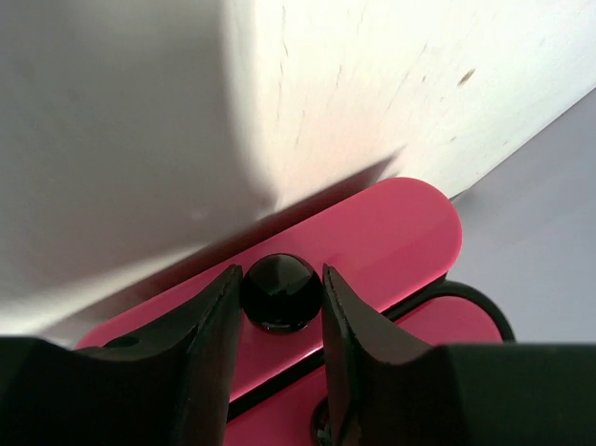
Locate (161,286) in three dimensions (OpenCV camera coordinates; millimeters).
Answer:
(-64, 30, 174)

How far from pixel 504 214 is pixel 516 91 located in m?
0.286

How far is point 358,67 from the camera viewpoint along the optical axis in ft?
0.321

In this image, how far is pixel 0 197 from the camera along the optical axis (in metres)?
0.072

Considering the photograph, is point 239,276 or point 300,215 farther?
point 300,215

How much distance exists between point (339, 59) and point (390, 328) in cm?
6.5

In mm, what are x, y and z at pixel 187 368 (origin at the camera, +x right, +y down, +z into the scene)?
(-21, 28, 71)

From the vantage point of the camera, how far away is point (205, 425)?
85mm

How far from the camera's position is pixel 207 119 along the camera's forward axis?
0.085 metres

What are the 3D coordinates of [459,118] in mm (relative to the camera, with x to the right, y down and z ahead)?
(80, -51, 184)

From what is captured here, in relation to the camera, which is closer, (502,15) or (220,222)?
(502,15)

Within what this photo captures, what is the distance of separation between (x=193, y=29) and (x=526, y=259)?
1.579 feet

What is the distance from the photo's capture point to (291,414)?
0.536 ft

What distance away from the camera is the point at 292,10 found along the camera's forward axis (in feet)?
0.229

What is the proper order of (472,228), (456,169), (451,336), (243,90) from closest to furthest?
(243,90) < (451,336) < (456,169) < (472,228)

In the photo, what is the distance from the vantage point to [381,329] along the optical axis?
0.272 ft

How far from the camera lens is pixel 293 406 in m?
0.165

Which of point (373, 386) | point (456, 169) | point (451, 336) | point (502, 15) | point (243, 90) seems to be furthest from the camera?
point (456, 169)

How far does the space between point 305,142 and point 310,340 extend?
0.076m

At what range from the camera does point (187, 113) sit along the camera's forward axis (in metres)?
0.080

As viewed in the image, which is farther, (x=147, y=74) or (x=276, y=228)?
(x=276, y=228)

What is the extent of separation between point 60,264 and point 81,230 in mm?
18

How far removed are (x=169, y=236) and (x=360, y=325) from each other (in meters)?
0.076
